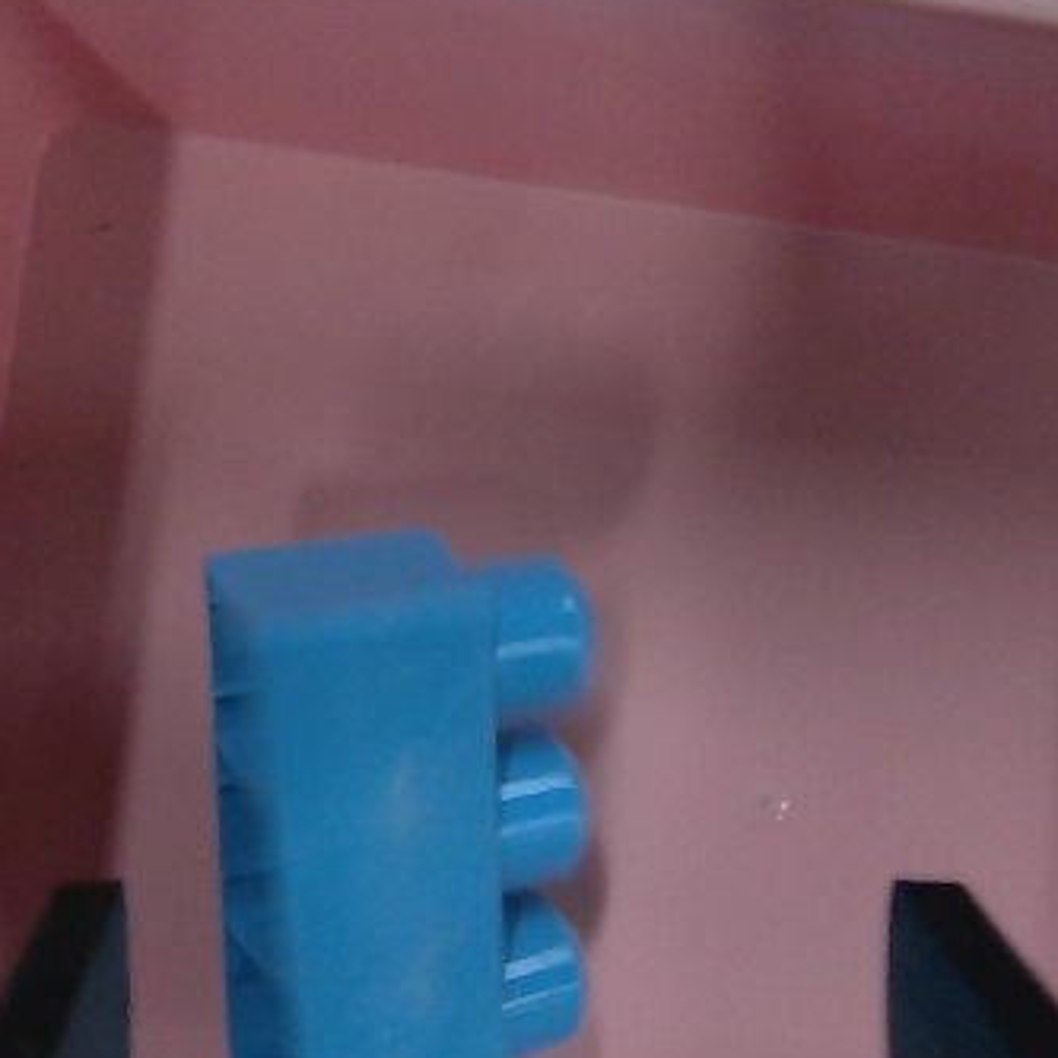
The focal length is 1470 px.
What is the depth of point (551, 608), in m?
0.246
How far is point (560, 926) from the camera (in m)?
0.240
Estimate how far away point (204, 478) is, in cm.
27.3
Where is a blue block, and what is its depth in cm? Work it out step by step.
Position in the image: (395, 799)
Edge pixels: (220, 849), (585, 832)
Size in the image = √((585 − 220)² + (849 − 832)²) = 365 px
Actual size ≈ 5.9 cm
Distance from the camera = focal length × actual size ÷ size in the image = 1470 × 5.9 ÷ 365 = 23.8 cm
